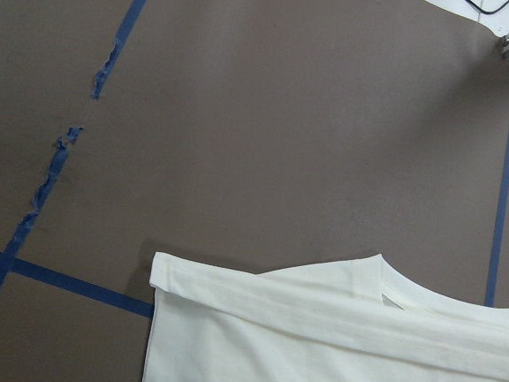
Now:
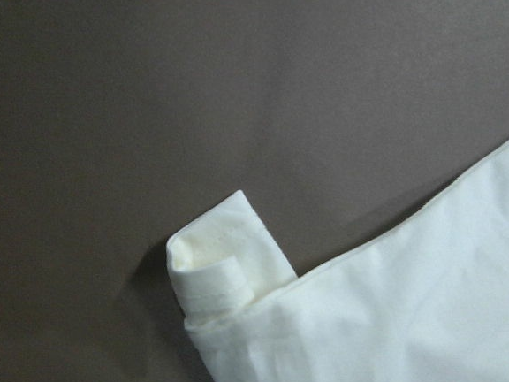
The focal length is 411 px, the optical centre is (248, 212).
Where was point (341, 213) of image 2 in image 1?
out of view
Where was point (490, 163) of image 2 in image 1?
out of view
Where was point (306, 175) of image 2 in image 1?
out of view
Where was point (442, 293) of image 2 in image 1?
out of view
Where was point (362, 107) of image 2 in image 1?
out of view
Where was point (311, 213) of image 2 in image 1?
out of view
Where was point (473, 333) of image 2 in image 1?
out of view
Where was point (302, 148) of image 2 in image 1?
out of view
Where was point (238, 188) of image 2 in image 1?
out of view
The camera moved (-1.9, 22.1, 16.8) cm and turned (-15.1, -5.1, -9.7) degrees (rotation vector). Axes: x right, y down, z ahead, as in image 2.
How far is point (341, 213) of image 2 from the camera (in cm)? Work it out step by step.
Match in image 1: out of view, so can't triangulate
Depth by eye ≈ 18.1 cm
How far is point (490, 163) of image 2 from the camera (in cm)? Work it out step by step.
Match in image 1: out of view, so can't triangulate
Depth by eye ≈ 18.9 cm
